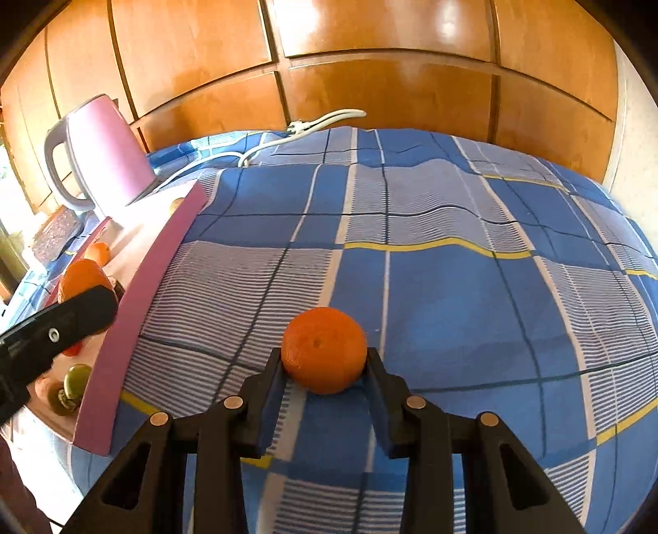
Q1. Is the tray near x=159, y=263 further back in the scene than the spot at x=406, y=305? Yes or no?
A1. Yes

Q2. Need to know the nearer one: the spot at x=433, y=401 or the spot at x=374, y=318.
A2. spot at x=433, y=401

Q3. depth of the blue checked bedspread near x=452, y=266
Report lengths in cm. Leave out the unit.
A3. 16.3

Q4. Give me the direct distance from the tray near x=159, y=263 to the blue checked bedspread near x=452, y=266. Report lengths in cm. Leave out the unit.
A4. 23.6

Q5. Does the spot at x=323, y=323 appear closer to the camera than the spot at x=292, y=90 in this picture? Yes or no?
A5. Yes

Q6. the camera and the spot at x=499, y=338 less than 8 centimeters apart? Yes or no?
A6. No

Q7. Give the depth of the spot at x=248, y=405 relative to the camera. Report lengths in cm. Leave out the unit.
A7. 7.6

